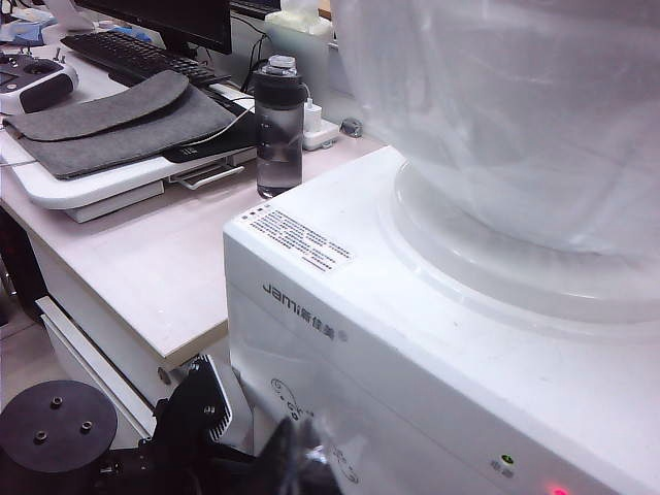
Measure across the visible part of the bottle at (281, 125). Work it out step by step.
True size ≈ 6.5 cm
Edges: (257, 127), (303, 125)
Size in pixels = √((303 - 257)² + (127 - 125)²) = 46 px
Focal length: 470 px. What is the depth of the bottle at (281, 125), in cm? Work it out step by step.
Depth = focal length × true size / size in pixels = 470 × 6.5 / 46 = 66.4 cm
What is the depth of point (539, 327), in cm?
23.8
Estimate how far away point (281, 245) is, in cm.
28.5
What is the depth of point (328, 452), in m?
0.31
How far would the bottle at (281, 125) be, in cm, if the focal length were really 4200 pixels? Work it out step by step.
Depth = focal length × true size / size in pixels = 4200 × 6.5 / 46 = 593.5 cm
